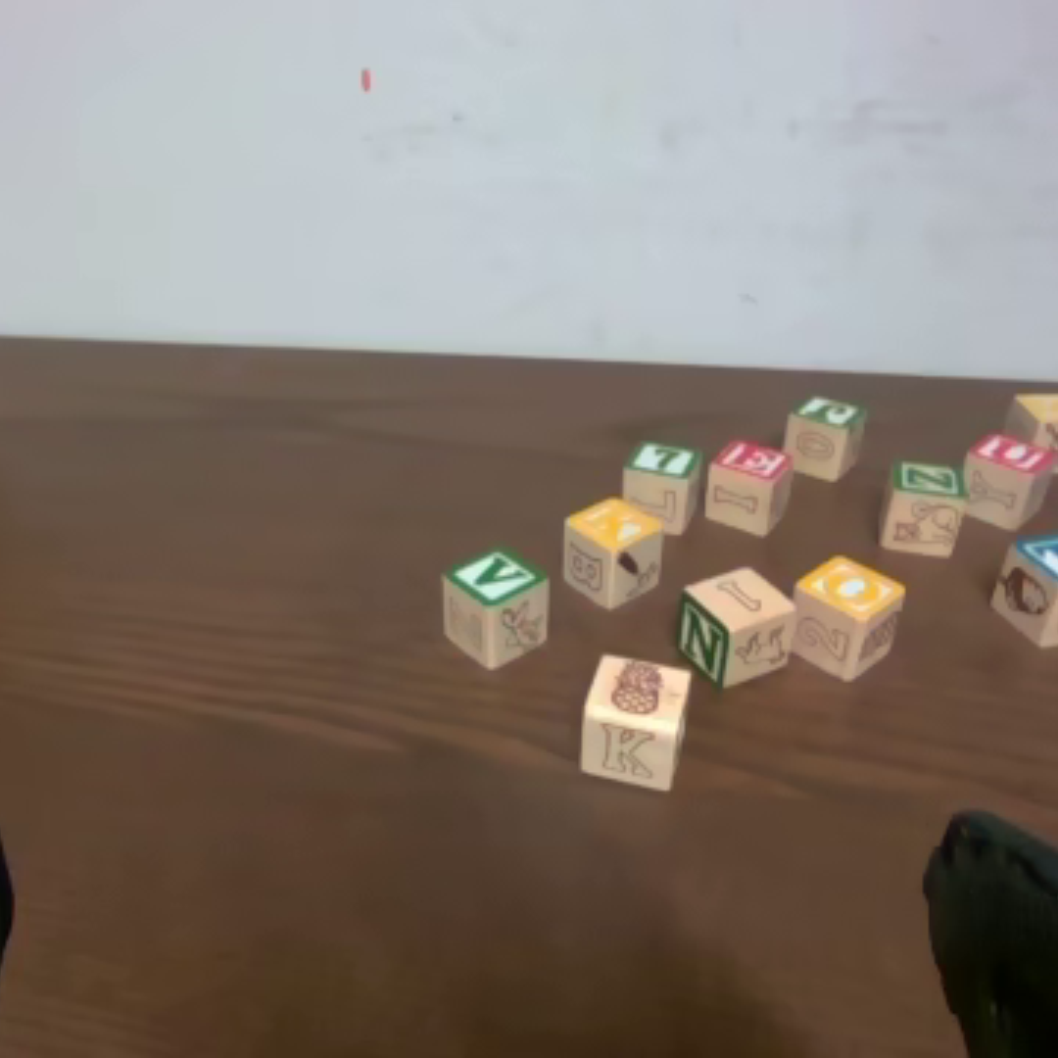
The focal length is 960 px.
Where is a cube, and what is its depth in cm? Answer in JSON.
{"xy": [847, 601], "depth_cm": 34.6}
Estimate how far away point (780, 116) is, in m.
0.523
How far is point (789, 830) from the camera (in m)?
0.297
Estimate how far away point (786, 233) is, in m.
0.555
